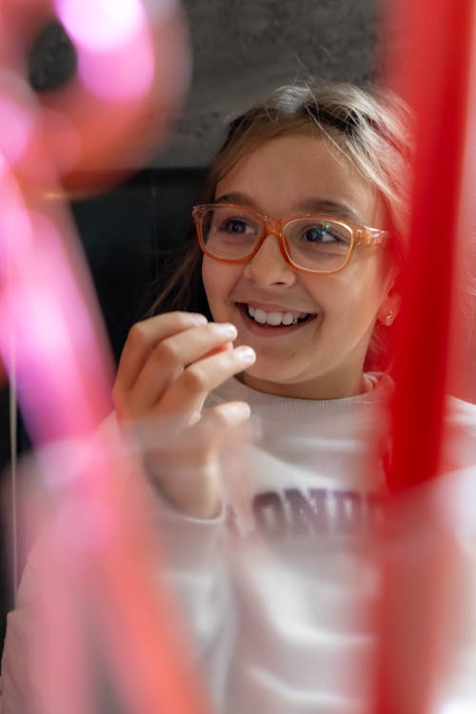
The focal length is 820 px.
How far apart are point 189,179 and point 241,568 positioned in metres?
0.41

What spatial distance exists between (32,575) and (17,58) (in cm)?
50

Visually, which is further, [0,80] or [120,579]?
[0,80]

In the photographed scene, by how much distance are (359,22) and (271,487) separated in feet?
1.52

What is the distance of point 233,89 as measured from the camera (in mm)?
848

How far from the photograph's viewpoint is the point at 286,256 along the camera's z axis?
2.11ft

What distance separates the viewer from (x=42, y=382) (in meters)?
0.80

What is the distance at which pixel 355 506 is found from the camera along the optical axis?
0.66 meters

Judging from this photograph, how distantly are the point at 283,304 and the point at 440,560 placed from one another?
0.24 meters

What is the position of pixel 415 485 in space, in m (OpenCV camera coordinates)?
(0.10, 0.08, 0.48)

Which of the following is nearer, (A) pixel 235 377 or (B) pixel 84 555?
(B) pixel 84 555

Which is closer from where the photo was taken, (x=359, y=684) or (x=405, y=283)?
(x=405, y=283)

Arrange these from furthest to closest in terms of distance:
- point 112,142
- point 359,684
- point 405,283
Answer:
point 112,142, point 359,684, point 405,283

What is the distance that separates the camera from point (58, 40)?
2.69 feet

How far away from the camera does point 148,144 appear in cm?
85

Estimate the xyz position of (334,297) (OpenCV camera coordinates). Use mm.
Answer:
(78, -48, 661)

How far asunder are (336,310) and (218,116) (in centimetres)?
30

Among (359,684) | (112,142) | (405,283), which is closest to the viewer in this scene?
(405,283)

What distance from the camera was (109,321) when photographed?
0.86 metres

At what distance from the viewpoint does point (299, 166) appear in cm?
66

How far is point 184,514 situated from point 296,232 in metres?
0.24

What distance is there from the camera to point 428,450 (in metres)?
0.47

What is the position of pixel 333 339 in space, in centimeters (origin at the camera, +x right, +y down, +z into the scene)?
(8, -1, 69)
